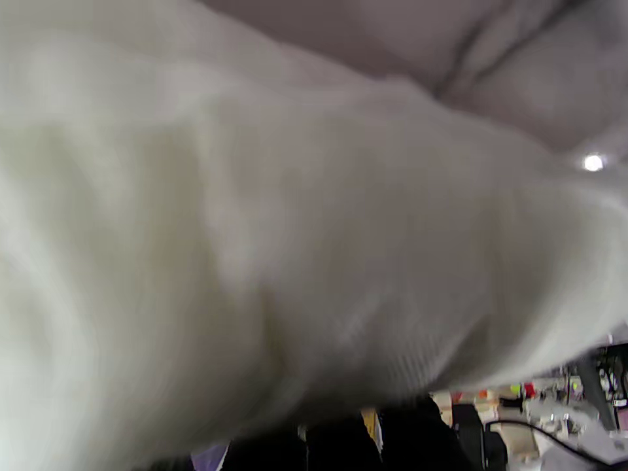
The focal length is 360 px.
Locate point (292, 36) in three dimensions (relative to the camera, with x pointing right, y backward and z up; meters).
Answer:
(-0.005, -0.093, 0.051)

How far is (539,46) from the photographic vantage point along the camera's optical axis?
0.102 metres

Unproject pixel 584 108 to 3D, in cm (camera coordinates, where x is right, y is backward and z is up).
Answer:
(9.9, -12.4, 4.7)

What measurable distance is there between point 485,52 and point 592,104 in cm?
5.5

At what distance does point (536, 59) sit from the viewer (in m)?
0.105

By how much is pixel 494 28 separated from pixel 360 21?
3.8 cm

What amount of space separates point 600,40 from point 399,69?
0.196 feet

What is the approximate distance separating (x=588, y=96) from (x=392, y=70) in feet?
0.240

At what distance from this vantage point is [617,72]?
11.1cm

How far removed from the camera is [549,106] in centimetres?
12.3

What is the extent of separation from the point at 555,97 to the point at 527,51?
27 mm

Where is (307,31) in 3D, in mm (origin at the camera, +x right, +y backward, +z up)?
(-2, -93, 53)

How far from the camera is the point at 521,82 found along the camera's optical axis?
0.113 m

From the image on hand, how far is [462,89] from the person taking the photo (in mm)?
115

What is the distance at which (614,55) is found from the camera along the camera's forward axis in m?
0.105

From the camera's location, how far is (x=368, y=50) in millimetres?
101

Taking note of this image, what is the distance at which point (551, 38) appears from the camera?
0.100 meters
